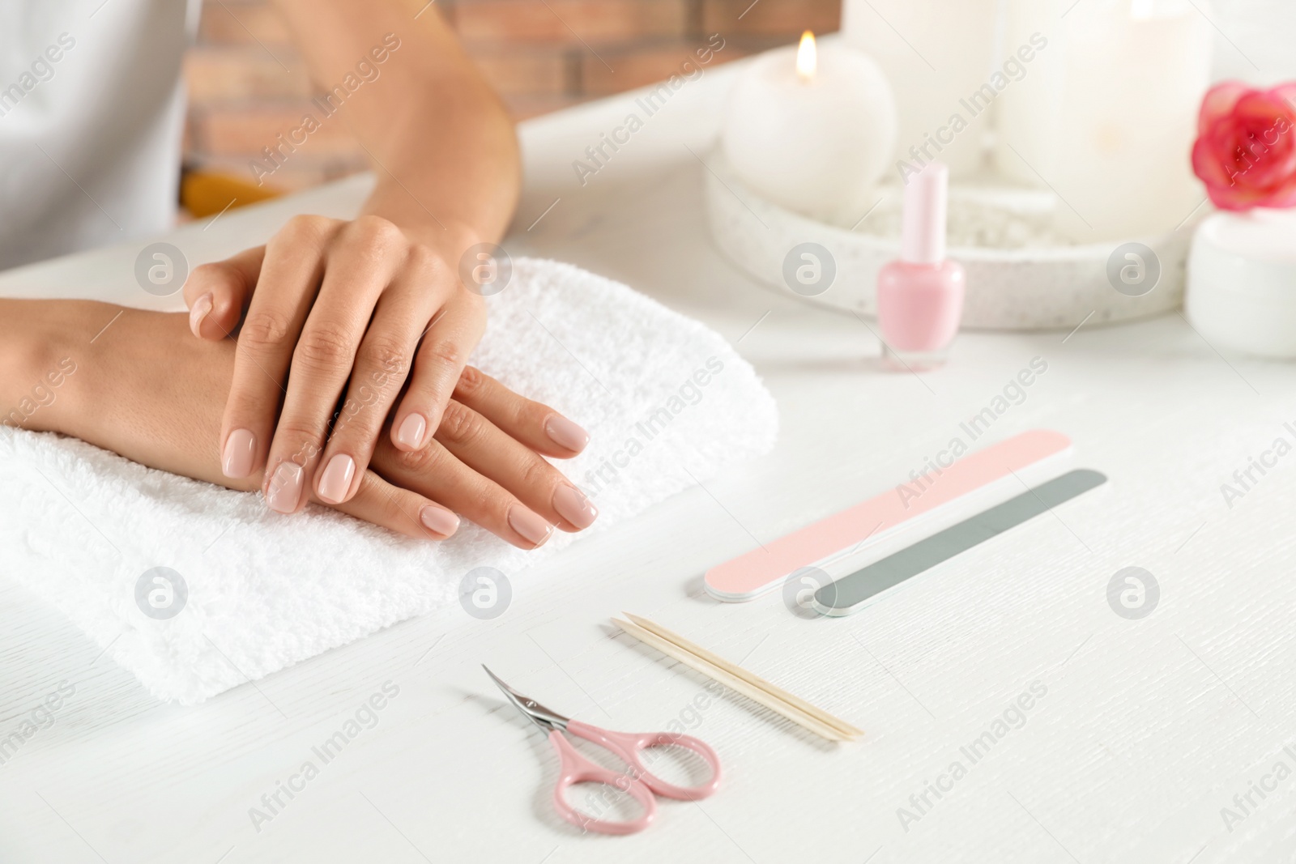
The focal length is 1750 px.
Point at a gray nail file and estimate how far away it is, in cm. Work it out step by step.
Location: (949, 543)
Edge pixels: (816, 608), (1097, 473)
Size in the image = √((1097 - 816)² + (608 - 473)²) = 312 px
True size ≈ 11.9 cm
Depth = focal length × true size / size in the image = 1750 × 11.9 / 312 = 66.7 cm
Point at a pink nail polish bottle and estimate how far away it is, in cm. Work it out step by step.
Location: (919, 281)
Edge pixels: (911, 369), (932, 162)
Size in the image = √((932 - 911)² + (369 - 162)²) = 208 px
True size ≈ 9.3 cm
Depth = focal length × true size / size in the image = 1750 × 9.3 / 208 = 78.2 cm
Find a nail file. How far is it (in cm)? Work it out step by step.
Location: (894, 514)
Edge pixels: (708, 592), (1068, 442)
Size in the image = √((1068 - 708)² + (592 - 442)²) = 390 px
True size ≈ 15.4 cm
Depth = focal length × true size / size in the image = 1750 × 15.4 / 390 = 69.1 cm
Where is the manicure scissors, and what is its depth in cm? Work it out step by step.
Location: (609, 777)
Edge pixels: (483, 666), (705, 796)
Size in the image = √((705 - 483)² + (796 - 666)²) = 257 px
True size ≈ 8.5 cm
Depth = focal length × true size / size in the image = 1750 × 8.5 / 257 = 57.9 cm
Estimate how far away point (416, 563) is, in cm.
64.1
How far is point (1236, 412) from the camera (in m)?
0.753
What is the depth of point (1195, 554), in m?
0.660
